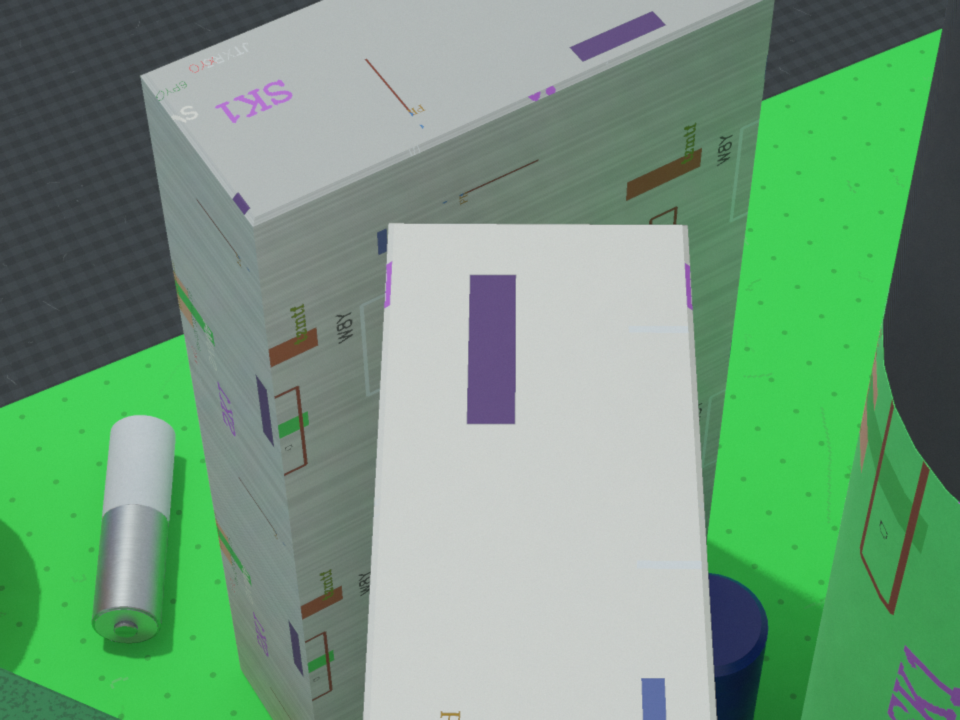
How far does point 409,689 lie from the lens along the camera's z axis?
265mm

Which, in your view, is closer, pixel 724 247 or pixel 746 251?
pixel 724 247

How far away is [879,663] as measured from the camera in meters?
0.358

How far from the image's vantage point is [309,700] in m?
0.429

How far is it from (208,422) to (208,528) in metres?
0.100

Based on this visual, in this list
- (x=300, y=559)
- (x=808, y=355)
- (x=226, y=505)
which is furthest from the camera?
(x=808, y=355)

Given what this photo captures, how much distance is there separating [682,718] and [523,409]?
4.8cm

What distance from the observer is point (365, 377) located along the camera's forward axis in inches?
14.35

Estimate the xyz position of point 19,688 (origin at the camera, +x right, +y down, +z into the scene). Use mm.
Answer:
(-87, 62, 435)

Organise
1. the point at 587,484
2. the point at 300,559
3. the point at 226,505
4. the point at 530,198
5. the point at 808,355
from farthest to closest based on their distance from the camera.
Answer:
the point at 808,355 > the point at 226,505 > the point at 300,559 > the point at 530,198 > the point at 587,484

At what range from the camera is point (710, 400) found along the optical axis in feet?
1.412

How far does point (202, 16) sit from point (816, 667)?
1383 mm

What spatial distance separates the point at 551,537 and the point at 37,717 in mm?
184

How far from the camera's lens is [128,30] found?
1.711 metres

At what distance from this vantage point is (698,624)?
0.270 meters

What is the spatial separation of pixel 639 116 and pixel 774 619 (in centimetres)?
16.2

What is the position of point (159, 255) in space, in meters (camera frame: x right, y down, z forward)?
(-0.220, -0.072, 1.571)

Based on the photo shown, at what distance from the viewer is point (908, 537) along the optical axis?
0.332 metres

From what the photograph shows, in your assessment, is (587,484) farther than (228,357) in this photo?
No

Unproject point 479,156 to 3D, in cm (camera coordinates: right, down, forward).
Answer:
(0.0, -3.0, 34.1)

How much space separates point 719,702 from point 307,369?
0.432 feet

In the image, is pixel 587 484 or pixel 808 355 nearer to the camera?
pixel 587 484

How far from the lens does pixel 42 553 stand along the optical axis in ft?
1.627
